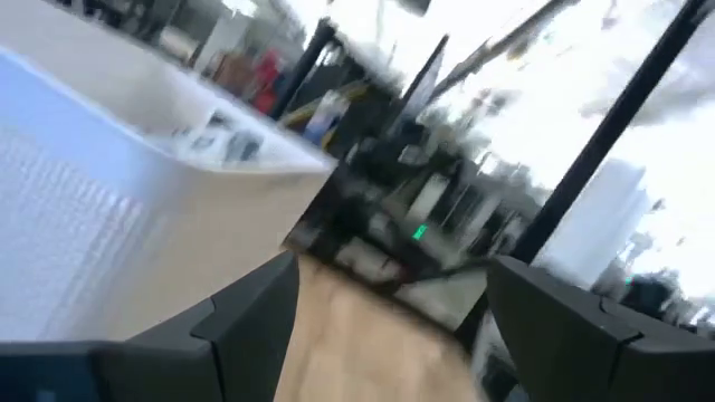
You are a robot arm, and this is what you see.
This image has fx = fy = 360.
Q: Now determine: point x=142, y=153 or point x=457, y=327, which is farther from the camera? Format: JSON
A: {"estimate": "point x=457, y=327"}
Q: Which is farther away in this picture, point x=146, y=175 or point x=575, y=331? Format: JSON
A: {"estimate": "point x=146, y=175"}
Q: Where along the depth axis is point x=123, y=199, counting from the camera? Report lengths in centimetres. Format: JSON
A: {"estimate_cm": 16.0}
